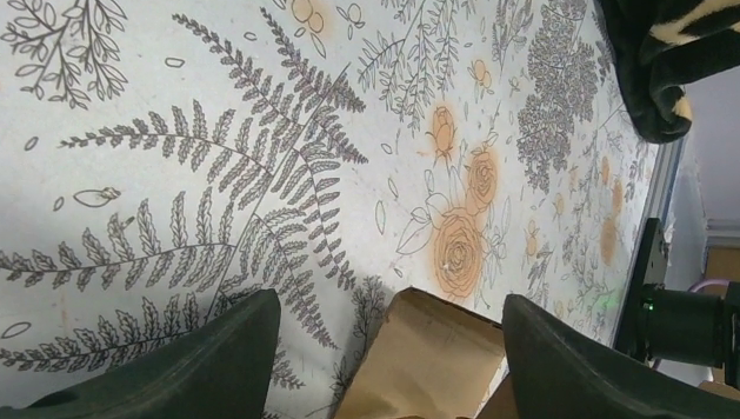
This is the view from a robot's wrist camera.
Query: Find the depth of pixel 333,144.
Result: 17.5 cm.
Query: Can you estimate how far pixel 650,120 is from pixel 452,387?
Result: 34.1 cm.
Query: Find the depth of pixel 452,387.
Result: 21.1 cm.
Query: farther from camera: pixel 140,366 or pixel 719,195?
Result: Pixel 719,195.
Query: Pixel 650,120 — depth?
Result: 43.1 cm.
